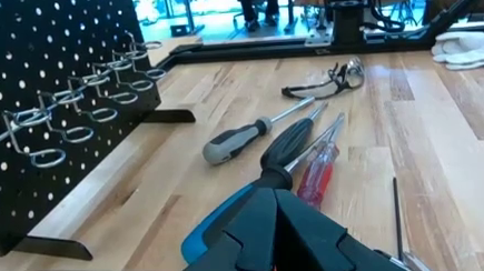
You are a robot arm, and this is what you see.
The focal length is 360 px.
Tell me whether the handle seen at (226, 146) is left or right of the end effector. left
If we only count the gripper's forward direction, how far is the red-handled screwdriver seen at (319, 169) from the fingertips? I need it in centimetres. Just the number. 24.3
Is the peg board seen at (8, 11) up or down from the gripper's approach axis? up
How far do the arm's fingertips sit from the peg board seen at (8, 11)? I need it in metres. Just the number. 0.306
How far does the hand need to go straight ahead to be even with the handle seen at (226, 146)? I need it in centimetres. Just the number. 29.1
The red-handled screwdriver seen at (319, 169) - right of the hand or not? Yep.
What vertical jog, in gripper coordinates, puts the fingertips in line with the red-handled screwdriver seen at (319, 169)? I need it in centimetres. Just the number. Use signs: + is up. -9.6
